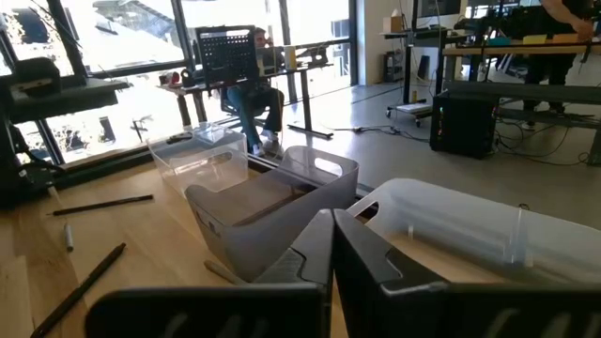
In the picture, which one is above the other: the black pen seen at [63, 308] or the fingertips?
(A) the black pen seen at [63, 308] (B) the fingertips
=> B
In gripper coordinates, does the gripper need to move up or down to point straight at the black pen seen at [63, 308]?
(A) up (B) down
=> B
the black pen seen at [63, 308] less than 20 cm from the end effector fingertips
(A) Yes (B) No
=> B
